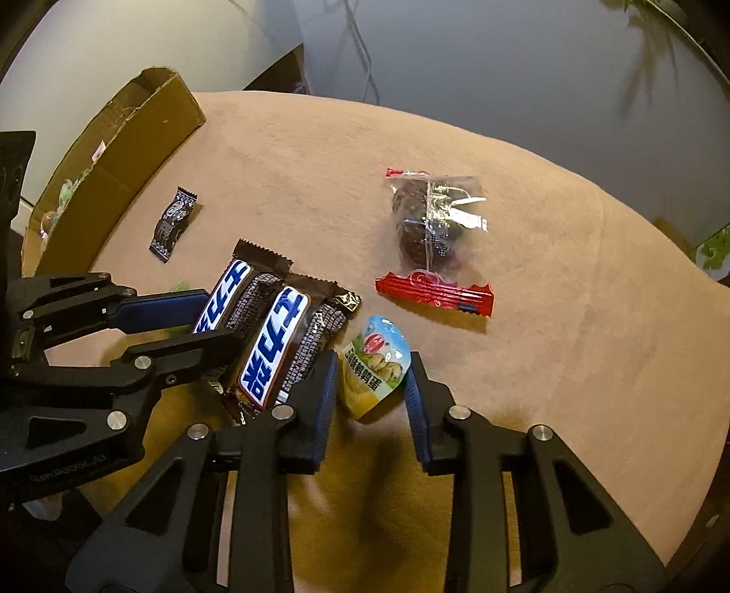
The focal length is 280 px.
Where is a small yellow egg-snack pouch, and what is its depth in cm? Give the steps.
Position in the image: (377, 365)
Edge pixels: (349, 344), (393, 392)
Size in the image = √((393 − 349)² + (392 − 344)²) = 65 px
Physical size ≈ 2.7 cm
Distance = focal length × physical size ÷ size in the image = 280 × 2.7 ÷ 65 = 11.6 cm
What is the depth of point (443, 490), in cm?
10.4
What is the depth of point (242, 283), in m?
0.122
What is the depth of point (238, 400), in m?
0.111
